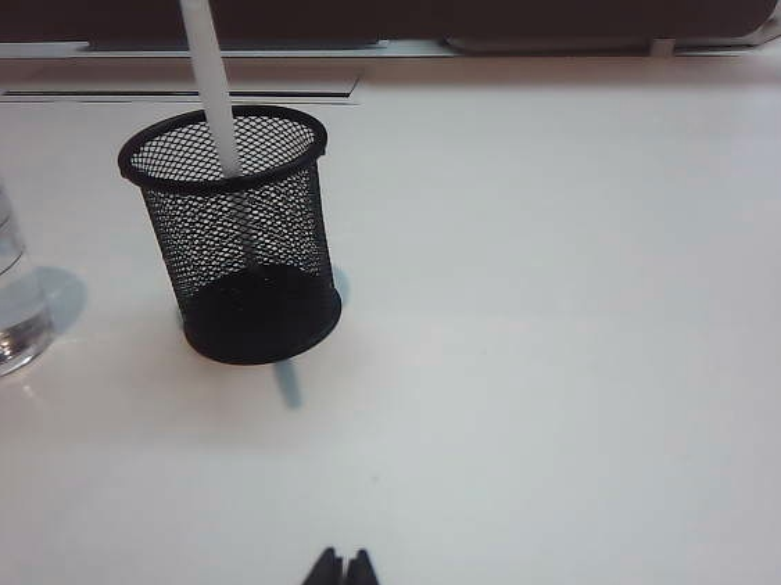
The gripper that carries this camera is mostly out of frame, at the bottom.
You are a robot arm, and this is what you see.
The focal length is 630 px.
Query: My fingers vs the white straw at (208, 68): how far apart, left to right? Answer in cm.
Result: left 7.4 cm
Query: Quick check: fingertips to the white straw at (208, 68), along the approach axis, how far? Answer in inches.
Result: 8.2 in
